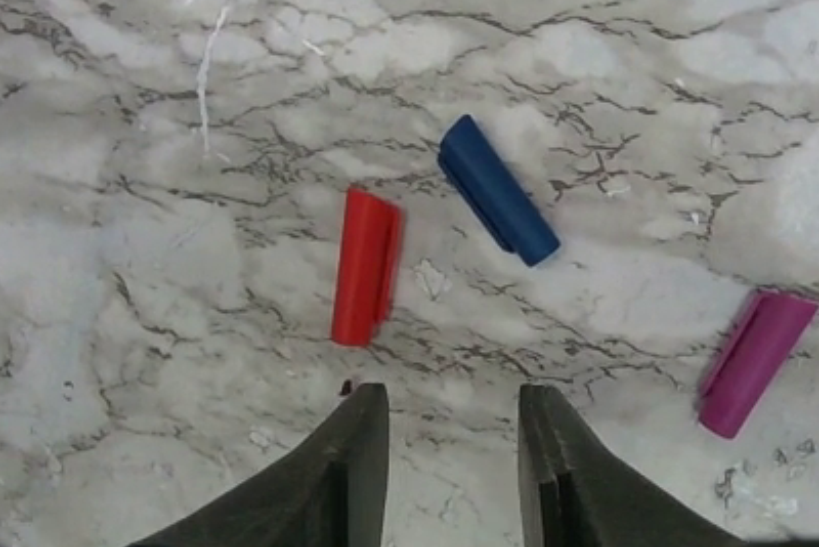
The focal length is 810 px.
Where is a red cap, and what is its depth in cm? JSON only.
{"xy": [371, 234], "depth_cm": 21.2}
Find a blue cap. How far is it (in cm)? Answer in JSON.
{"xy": [471, 162], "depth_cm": 20.6}
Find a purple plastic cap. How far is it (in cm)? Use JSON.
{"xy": [777, 316], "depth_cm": 20.5}
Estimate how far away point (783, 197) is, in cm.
21.0
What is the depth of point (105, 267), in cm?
23.1
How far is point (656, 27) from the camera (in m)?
0.207
